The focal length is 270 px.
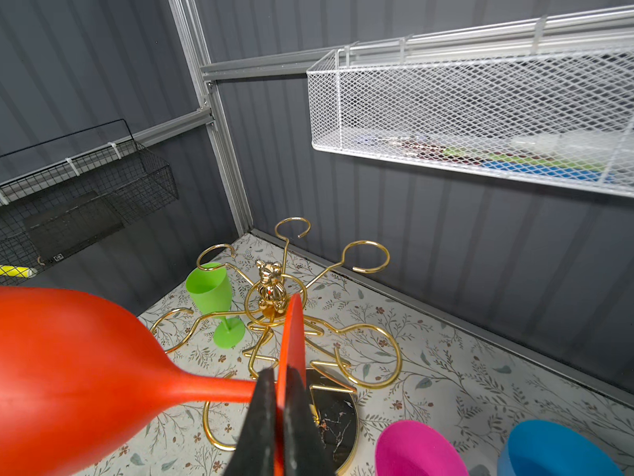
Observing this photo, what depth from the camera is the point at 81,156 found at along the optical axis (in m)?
0.491

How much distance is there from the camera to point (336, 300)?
2.121 feet

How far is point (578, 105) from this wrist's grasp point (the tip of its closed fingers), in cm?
33.9

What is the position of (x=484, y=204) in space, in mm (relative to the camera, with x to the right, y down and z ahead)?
(262, -51, 466)

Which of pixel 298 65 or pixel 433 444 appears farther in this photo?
pixel 298 65

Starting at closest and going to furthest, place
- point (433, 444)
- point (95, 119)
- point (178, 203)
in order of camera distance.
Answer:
point (433, 444), point (95, 119), point (178, 203)

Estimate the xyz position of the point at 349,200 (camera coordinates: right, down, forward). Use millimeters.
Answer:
(68, -82, 625)

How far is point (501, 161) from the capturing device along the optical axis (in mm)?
319

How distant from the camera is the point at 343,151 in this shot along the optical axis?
0.404 metres

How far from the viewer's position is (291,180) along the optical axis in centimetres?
70.5

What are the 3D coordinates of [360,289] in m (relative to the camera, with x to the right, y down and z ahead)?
(0.098, 0.115, 0.666)

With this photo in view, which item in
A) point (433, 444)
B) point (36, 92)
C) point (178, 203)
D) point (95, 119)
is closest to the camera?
point (433, 444)

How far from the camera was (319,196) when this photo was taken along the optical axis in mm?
674

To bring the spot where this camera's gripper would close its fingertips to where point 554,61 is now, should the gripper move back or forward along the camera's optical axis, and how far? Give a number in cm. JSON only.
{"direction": "forward", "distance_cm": 15.8}

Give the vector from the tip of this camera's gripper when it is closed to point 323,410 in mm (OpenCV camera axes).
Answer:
(22, 217, 356)

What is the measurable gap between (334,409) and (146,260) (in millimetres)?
593

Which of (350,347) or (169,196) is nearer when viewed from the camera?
(350,347)

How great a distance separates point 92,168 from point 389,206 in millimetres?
635

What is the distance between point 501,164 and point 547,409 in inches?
14.88

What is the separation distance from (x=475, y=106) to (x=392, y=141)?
0.314 feet

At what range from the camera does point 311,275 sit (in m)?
0.715

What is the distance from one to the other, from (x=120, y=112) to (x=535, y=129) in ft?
2.400

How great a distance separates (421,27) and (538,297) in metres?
0.438

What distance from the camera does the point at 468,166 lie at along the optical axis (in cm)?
32.1

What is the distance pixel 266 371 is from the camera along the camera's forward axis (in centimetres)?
8.9

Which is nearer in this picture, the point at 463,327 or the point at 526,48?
the point at 526,48

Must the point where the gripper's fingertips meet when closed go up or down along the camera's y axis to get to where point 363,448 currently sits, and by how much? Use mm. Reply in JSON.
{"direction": "down", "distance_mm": 253}
